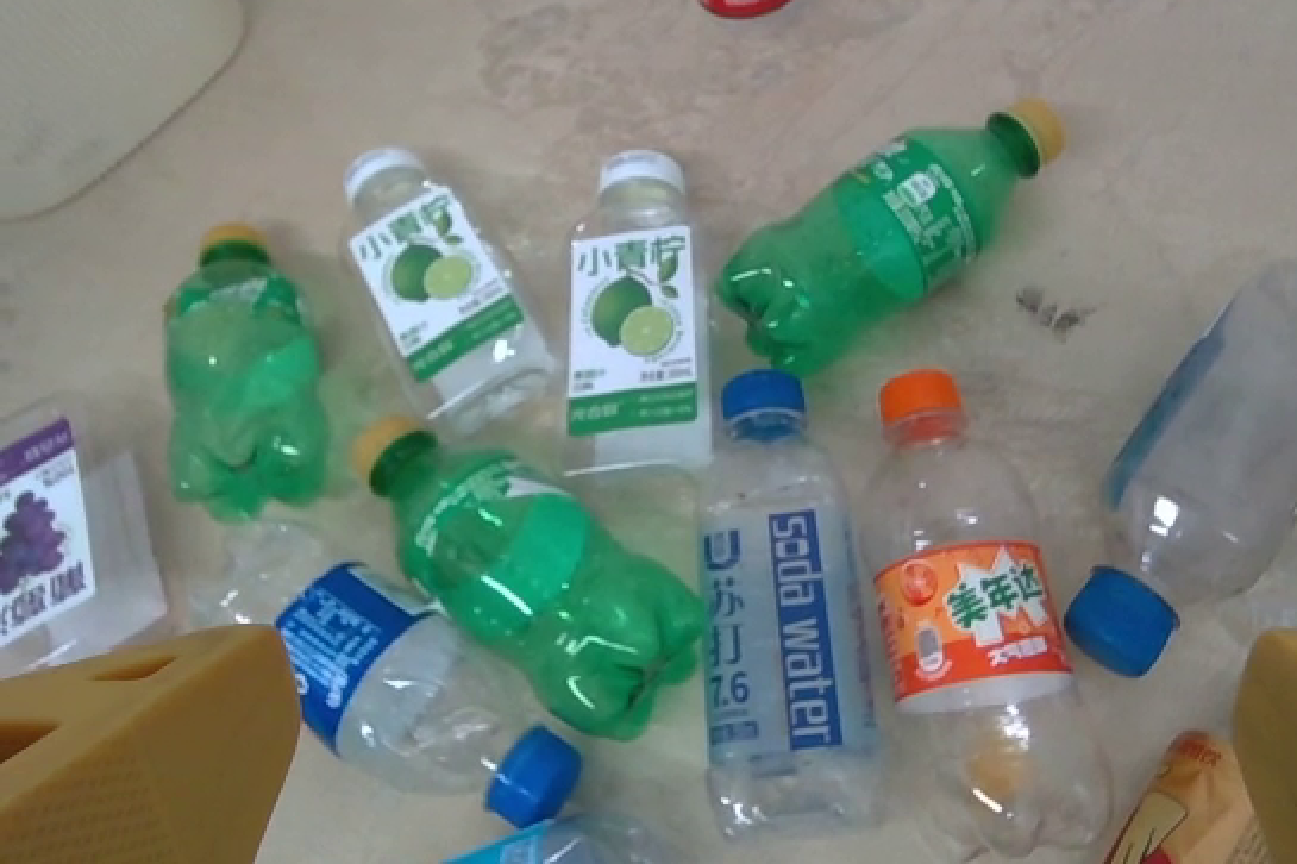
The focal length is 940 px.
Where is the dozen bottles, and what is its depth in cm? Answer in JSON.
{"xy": [546, 591], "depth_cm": 32.5}
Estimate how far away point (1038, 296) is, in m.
0.403
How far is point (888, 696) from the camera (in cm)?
32.5
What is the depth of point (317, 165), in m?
0.518
